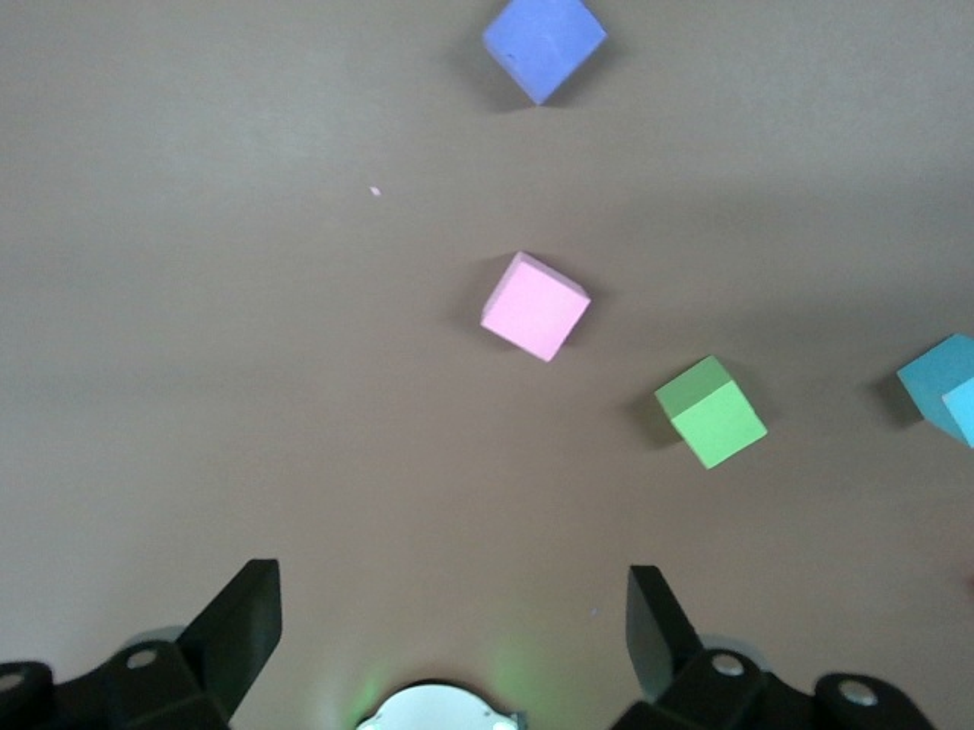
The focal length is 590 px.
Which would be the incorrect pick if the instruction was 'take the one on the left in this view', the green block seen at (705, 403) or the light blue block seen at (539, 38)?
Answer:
the green block
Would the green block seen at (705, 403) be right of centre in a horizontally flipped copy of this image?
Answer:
no
